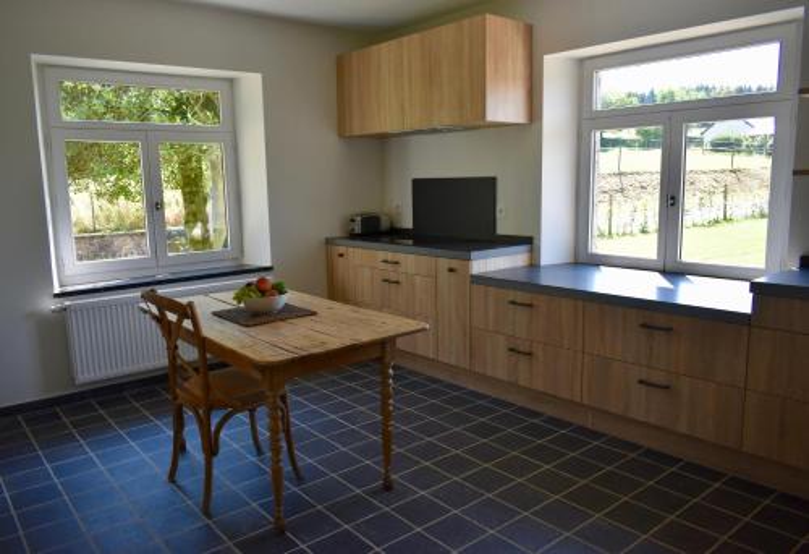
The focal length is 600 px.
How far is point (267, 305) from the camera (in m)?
2.658
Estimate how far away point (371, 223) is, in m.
4.906
